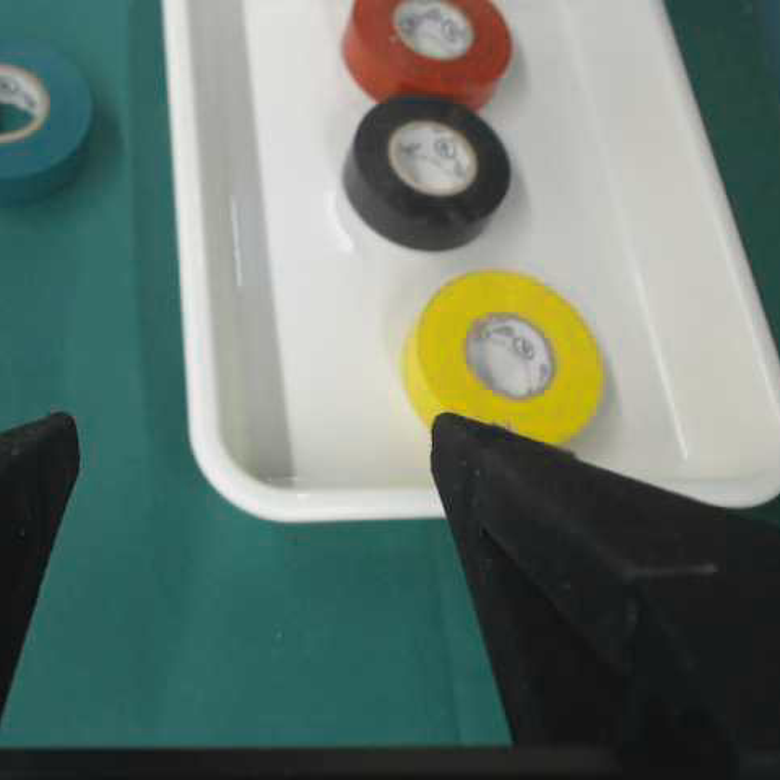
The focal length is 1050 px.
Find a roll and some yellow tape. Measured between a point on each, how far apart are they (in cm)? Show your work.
Roll: pixel (426, 177), depth ≈ 43.0 cm
Yellow tape: pixel (481, 307), depth ≈ 39.9 cm
Difference across the image ≈ 5.8 cm
Depth difference = 43.0 − 39.9 = 3.1 cm
Total distance = √(difference across the image² + depth difference²) = √(5.8² + 3.1²) = 6.6 cm
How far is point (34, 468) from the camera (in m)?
0.135
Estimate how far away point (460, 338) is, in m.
0.391
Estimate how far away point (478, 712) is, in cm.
35.3
